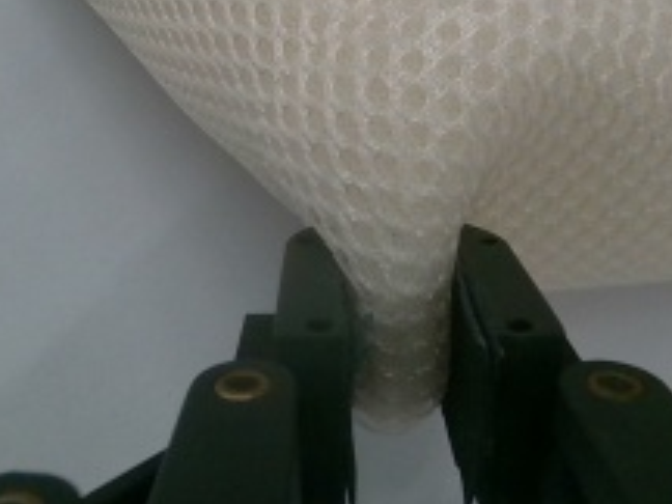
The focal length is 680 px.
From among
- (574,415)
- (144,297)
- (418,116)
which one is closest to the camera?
(574,415)

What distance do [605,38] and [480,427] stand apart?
59 millimetres

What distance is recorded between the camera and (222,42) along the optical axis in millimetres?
95

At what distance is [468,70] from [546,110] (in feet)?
0.051

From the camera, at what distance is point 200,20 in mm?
97

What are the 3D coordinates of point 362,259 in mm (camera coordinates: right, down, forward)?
(4, 1, 94)

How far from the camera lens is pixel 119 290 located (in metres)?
0.136

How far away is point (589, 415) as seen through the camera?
0.066 m

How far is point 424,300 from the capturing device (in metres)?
0.094

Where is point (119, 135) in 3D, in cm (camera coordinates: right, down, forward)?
(-4.9, -2.6, 15.1)

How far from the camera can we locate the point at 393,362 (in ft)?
0.316

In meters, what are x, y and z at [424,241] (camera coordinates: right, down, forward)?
(0.012, -0.002, 0.093)

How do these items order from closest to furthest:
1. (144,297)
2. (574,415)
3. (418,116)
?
(574,415)
(418,116)
(144,297)

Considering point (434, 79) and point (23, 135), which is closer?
point (434, 79)

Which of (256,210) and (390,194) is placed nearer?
(390,194)

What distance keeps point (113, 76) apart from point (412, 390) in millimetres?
106

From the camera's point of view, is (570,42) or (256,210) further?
(256,210)

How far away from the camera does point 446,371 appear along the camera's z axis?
3.86 inches

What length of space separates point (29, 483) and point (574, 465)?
0.051 m

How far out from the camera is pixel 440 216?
9.3cm

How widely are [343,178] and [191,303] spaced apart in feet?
0.195

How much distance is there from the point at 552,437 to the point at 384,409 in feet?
0.097

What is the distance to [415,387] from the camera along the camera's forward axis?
98mm
